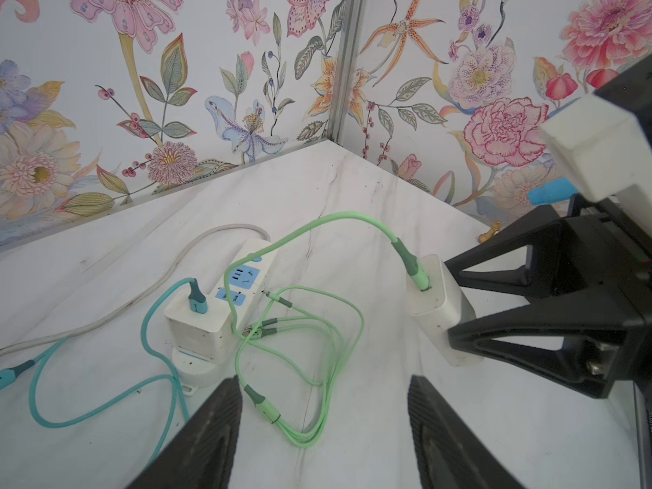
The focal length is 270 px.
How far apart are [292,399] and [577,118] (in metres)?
0.301

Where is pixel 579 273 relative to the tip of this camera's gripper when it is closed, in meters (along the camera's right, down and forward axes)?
(0.146, -0.033, 0.062)

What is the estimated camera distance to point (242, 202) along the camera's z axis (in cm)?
50.8

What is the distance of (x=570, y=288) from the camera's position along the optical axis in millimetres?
173

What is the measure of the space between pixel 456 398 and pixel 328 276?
0.699 ft

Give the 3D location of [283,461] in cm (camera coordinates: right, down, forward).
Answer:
(-3.9, 18.4, 25.3)

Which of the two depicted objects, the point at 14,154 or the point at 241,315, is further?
the point at 14,154

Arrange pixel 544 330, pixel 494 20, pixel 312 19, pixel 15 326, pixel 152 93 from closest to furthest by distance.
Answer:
pixel 544 330 → pixel 15 326 → pixel 152 93 → pixel 494 20 → pixel 312 19

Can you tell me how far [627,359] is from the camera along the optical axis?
0.121 metres

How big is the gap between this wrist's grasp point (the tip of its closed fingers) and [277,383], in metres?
0.229

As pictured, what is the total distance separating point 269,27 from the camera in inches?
20.71

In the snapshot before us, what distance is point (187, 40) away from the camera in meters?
0.432

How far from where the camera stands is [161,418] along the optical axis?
0.261m

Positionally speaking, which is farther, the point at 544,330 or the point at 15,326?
the point at 15,326

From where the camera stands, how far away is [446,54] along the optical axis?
578 mm

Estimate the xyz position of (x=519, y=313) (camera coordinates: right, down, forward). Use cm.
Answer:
(9.8, 3.3, 14.0)

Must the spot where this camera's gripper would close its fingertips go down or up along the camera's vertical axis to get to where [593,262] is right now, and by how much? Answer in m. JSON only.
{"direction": "up", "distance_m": 0.040}

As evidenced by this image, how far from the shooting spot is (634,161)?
0.090 m

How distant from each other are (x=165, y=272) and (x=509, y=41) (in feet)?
2.289

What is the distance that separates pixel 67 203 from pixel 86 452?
0.342 m

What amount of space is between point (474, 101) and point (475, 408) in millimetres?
552

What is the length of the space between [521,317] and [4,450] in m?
0.394

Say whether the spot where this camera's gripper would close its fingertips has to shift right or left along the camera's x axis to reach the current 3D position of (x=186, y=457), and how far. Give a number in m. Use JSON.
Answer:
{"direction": "left", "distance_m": 0.032}

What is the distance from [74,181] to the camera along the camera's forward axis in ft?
1.341

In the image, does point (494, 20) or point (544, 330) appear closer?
point (544, 330)

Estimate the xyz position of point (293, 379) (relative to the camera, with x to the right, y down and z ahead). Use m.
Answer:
(-0.036, 0.138, 0.304)

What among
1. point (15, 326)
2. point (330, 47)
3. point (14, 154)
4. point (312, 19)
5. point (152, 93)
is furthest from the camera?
point (330, 47)
